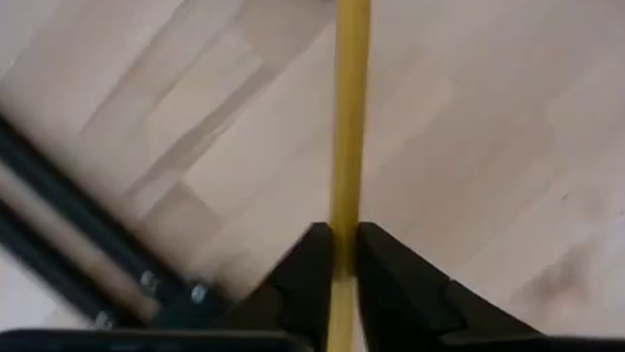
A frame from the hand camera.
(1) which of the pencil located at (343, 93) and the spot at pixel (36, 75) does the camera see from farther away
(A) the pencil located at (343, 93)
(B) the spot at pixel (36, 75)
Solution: B
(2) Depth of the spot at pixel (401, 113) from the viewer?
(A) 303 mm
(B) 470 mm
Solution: A
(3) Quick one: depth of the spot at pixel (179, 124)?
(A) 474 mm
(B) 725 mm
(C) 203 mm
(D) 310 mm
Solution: D
